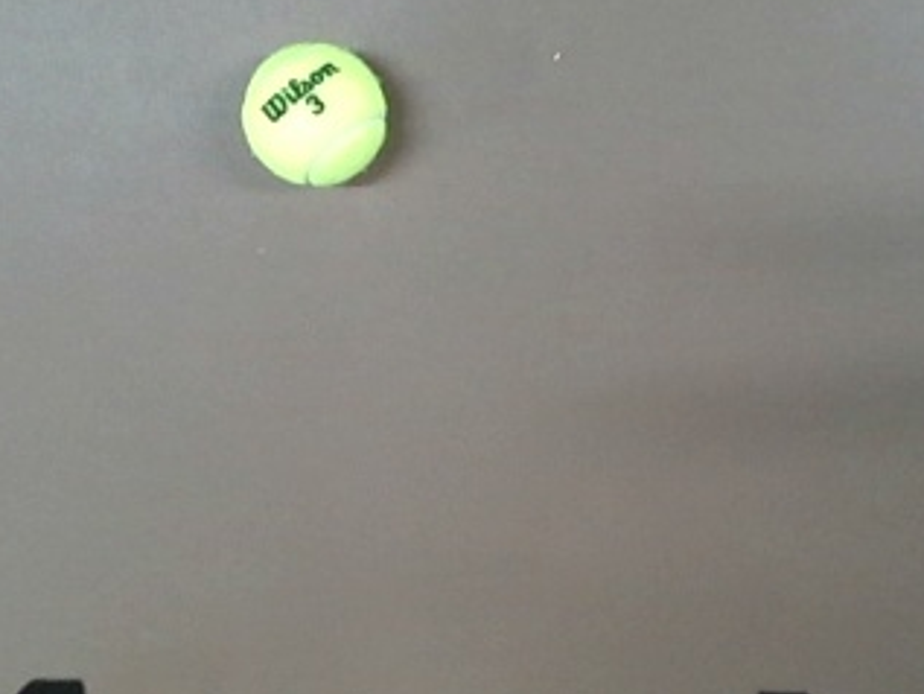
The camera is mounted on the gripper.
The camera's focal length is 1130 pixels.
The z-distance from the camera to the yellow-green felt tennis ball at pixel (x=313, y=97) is 51.9 centimeters.
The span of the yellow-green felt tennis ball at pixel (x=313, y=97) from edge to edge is 6.7 centimeters.
